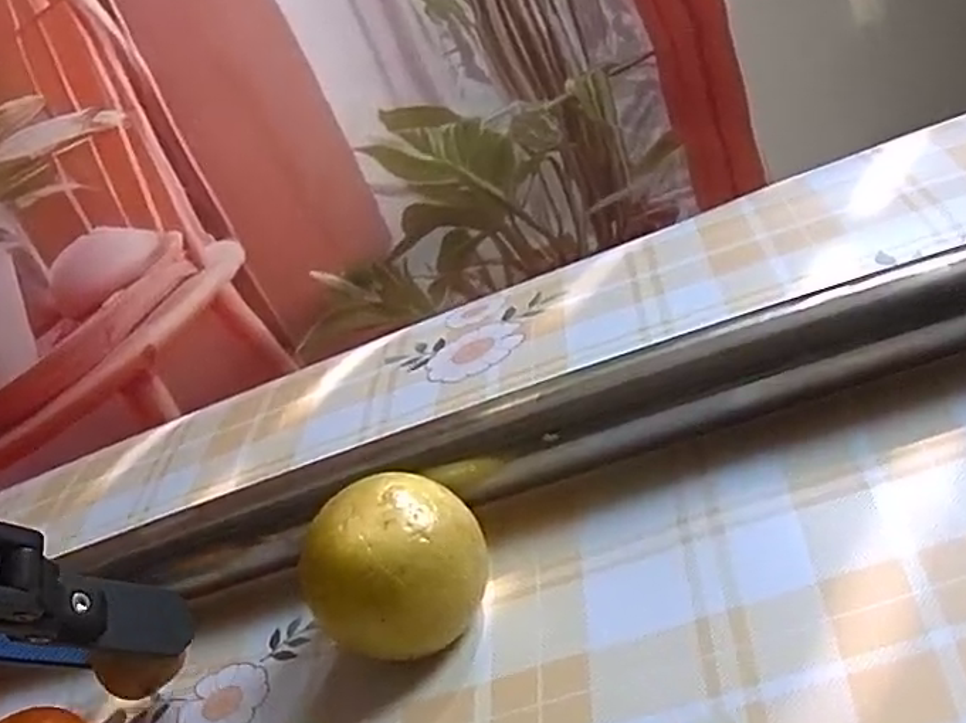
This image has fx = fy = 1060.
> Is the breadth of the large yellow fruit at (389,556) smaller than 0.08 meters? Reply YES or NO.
YES
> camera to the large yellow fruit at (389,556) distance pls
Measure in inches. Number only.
9.9
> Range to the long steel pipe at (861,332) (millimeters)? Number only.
266
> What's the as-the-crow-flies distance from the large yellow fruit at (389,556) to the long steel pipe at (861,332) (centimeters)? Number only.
13.5
